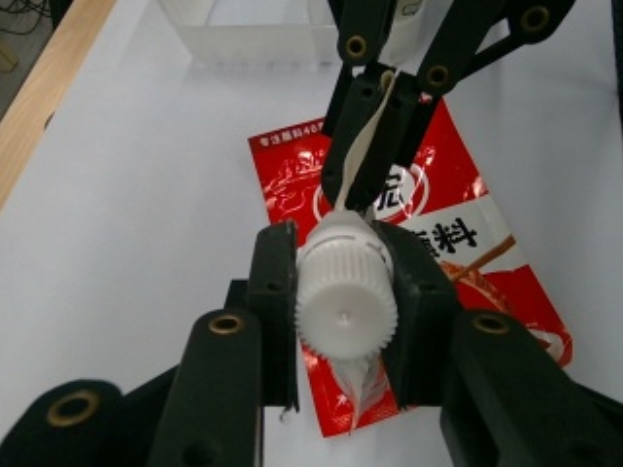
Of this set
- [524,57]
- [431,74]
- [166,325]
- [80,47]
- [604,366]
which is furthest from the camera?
[80,47]

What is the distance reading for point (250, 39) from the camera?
36.7 centimetres

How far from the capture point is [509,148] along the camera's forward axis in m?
0.320

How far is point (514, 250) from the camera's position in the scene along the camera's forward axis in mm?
282

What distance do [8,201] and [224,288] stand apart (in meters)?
0.233

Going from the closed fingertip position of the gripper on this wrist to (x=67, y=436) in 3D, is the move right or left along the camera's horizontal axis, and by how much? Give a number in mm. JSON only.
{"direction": "left", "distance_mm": 35}

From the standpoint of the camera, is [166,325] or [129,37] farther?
[129,37]

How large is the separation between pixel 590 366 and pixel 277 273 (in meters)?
0.249

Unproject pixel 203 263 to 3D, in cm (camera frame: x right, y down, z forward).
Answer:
(-8.2, 2.3, 31.5)

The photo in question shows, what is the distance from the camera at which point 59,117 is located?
1.325 ft

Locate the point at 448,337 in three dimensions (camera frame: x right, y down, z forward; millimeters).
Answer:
(25, 19, 79)

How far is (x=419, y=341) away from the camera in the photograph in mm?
79

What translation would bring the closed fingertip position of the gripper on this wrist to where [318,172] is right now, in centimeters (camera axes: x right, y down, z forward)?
(0.1, -5.5, 21.6)

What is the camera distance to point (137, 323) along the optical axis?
30.2cm

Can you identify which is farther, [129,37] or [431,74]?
[129,37]

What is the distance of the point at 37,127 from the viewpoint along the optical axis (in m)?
0.431

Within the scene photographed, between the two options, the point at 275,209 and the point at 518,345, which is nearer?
the point at 518,345

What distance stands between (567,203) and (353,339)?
0.272 metres

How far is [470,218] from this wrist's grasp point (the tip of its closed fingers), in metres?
0.212

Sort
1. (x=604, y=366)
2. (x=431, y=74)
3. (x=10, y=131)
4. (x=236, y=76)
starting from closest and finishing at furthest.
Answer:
1. (x=431, y=74)
2. (x=604, y=366)
3. (x=236, y=76)
4. (x=10, y=131)

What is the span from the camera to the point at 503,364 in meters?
0.063

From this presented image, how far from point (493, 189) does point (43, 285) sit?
353mm

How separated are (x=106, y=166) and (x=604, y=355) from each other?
0.396 metres

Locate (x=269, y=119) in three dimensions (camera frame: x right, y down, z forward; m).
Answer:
(-0.037, -0.099, 0.364)

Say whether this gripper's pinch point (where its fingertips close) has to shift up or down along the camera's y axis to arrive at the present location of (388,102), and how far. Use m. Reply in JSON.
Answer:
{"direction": "up", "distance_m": 0.042}

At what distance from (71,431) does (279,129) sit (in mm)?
303

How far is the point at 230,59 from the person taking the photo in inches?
15.48
